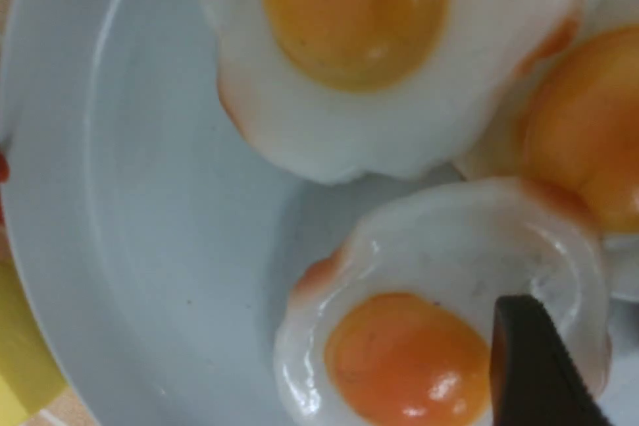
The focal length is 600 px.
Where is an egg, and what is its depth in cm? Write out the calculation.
Location: (385, 334)
Endpoints: (286, 309), (608, 297)
Apparent size = sqrt((608 - 286)**2 + (309 - 297)**2) = 322 px
Actual size ~ 6.7 cm
Depth = focal length * actual size / apparent size = 600 * 6.7 / 322 = 12.5 cm
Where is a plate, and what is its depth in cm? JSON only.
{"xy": [168, 234], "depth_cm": 14.9}
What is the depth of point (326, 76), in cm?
12.1
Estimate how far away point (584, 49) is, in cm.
10.8
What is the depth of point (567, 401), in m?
0.086
